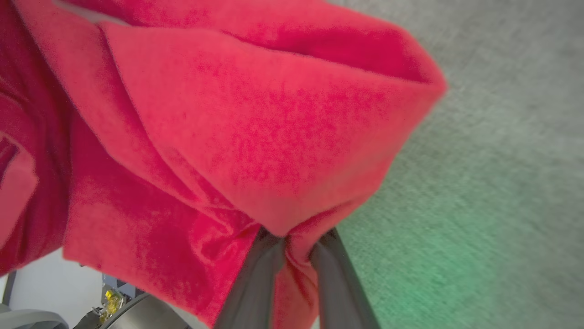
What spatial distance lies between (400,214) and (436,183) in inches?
0.71

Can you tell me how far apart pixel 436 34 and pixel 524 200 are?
0.067 m

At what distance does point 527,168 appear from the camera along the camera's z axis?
76 mm

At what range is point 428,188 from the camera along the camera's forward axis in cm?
8.6

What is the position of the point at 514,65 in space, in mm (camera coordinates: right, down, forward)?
(77, -34, 74)

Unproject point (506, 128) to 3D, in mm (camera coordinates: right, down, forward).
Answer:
(75, -12, 77)

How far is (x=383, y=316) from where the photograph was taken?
0.325 feet

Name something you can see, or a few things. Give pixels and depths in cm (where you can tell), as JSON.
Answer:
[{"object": "faint green glow", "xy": [438, 256], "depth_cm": 8.8}, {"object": "garment", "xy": [255, 137]}]

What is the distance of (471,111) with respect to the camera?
0.079 metres

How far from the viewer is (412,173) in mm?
87

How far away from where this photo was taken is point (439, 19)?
0.078 metres

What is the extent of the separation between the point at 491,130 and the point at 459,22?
0.040m

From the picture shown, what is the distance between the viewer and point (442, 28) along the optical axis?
78 mm

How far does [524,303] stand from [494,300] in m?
0.011

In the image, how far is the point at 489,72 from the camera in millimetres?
76
